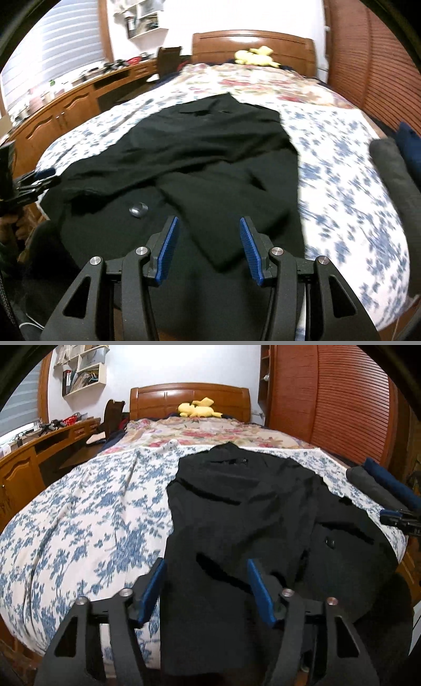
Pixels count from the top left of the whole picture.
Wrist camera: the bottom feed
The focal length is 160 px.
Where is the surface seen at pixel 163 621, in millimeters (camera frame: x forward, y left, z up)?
(107, 34, -78)

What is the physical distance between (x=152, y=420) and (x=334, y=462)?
59.65 inches

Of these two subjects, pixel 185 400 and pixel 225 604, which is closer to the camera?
pixel 225 604

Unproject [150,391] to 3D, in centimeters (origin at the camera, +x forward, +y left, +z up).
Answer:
(123.2, 59.5, 138.4)

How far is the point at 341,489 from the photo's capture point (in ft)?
1.340

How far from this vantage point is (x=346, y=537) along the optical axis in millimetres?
205

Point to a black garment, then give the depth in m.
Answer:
(252,513), 0.222 m

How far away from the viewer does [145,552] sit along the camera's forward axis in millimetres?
178

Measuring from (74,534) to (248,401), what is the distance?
2058 millimetres

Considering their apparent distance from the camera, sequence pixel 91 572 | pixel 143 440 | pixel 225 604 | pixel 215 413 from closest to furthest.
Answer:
pixel 225 604 → pixel 91 572 → pixel 143 440 → pixel 215 413

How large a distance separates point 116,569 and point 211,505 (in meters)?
0.180

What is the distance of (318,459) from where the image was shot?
62.4cm

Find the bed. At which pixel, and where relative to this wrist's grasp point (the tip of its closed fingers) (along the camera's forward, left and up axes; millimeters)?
(87,516), offset (120, 228, 46)

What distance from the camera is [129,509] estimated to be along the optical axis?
0.271 m

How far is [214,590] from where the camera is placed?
0.134 metres

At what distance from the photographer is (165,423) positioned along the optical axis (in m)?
1.198

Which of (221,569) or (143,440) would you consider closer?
(221,569)

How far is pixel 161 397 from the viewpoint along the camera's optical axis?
50.65 inches

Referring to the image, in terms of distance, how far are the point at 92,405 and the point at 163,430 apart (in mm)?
1211
